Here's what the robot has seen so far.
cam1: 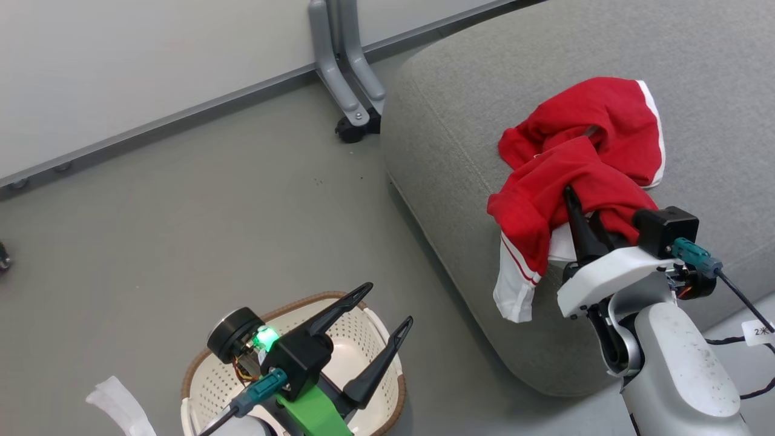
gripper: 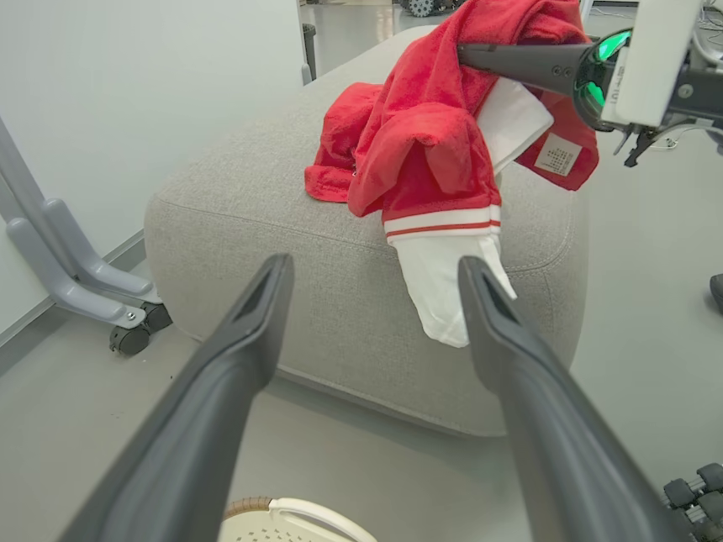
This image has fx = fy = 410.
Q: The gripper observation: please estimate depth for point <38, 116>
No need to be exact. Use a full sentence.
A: Along the camera's viewing axis, point <38, 116> is 0.66 metres out.
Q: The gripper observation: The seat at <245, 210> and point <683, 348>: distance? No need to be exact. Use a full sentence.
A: The distance of the seat at <245, 210> from point <683, 348> is about 0.74 metres.
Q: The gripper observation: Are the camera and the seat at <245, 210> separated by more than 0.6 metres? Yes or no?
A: no
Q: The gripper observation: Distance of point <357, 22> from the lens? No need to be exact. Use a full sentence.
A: The z-distance from the camera to point <357, 22> is 3.46 metres.
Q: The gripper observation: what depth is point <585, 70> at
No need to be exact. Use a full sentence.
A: The distance from the camera to point <585, 70> is 0.19 metres.
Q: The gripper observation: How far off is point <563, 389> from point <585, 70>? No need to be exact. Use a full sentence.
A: The distance of point <585, 70> from point <563, 389> is about 0.19 metres.
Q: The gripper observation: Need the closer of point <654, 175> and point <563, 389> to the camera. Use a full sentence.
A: Point <654, 175> and point <563, 389> differ in depth, and the closer of them is point <563, 389>.
